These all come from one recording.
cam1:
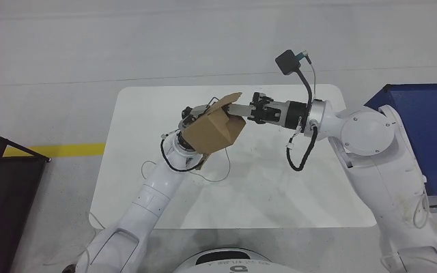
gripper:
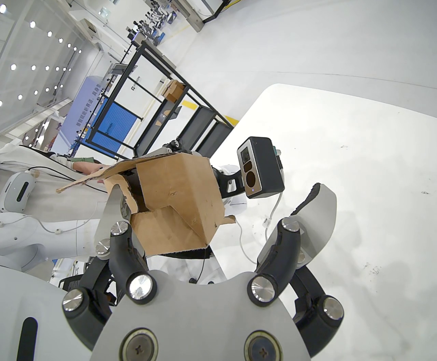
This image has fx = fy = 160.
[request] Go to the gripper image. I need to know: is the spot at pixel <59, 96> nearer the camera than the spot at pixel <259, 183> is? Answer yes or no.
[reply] no
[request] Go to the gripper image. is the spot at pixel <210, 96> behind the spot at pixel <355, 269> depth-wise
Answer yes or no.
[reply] yes
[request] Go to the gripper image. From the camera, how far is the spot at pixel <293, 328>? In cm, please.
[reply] 4.8 cm
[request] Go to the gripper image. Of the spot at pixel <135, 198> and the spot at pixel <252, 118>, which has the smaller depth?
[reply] the spot at pixel <135, 198>
